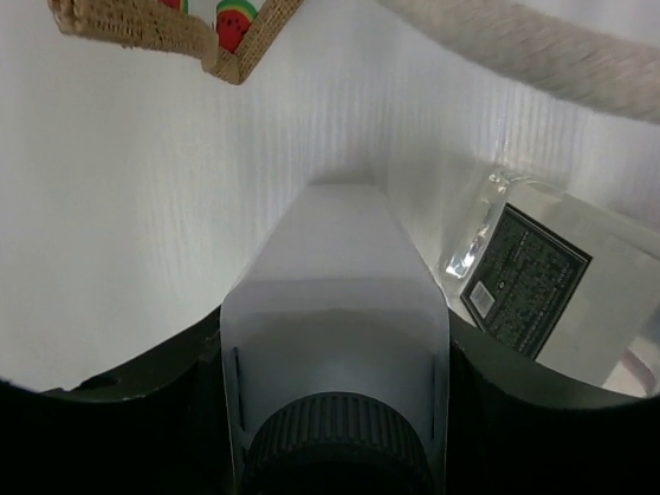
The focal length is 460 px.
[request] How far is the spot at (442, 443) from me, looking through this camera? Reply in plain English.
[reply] It's 10.1 centimeters away.
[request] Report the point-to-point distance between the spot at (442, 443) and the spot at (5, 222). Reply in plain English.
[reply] About 26.2 centimeters, straight-line.
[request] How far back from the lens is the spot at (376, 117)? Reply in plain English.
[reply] 23.6 centimeters from the camera.
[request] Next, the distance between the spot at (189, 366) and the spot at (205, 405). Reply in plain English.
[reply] Approximately 0.9 centimeters.
